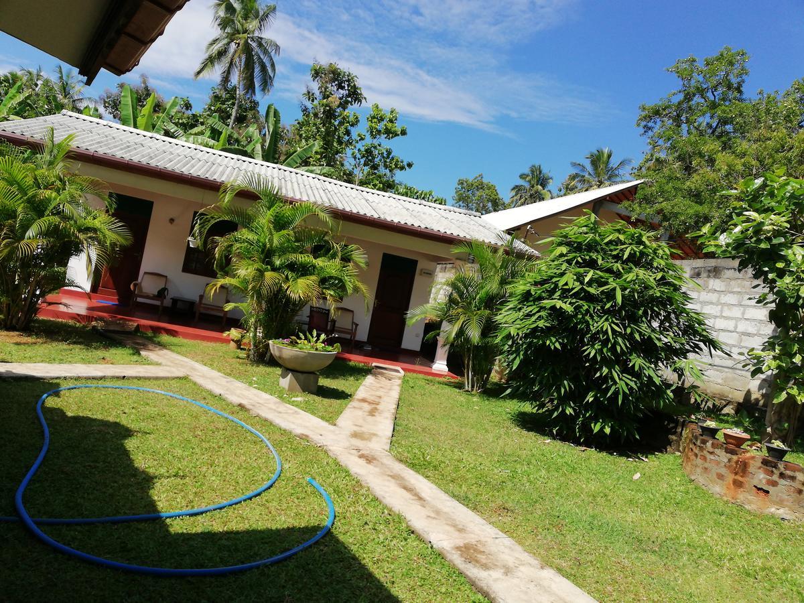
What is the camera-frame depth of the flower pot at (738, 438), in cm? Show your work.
Edges: (722, 433), (750, 439)
Real size parallel to the image plane ≈ 31.0 cm
Size in pixels = √((750 − 722)² + (439 − 433)²) = 29 px
Focal length ≈ 550 px
Depth = focal length × real size / size in pixels = 550 × 31.0 / 29 = 587.9 cm
